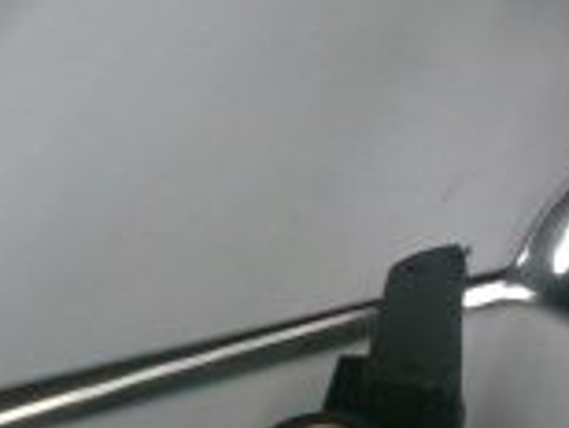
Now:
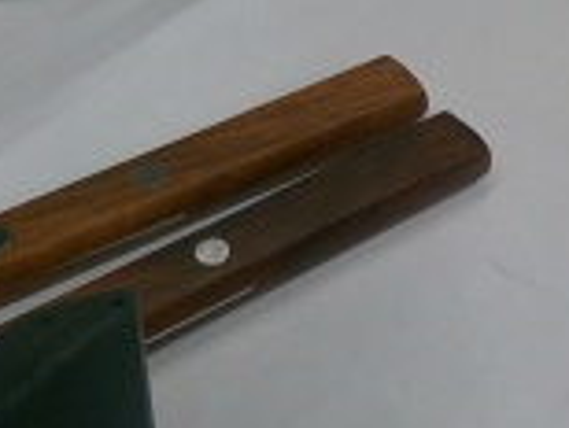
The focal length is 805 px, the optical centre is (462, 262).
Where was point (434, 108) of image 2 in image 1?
out of view
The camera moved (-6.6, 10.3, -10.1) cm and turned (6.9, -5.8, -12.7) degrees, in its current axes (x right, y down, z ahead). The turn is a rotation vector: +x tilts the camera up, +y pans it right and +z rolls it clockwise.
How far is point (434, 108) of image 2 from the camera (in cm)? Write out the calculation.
Match in image 1: out of view, so can't triangulate
Depth ≈ 18.6 cm
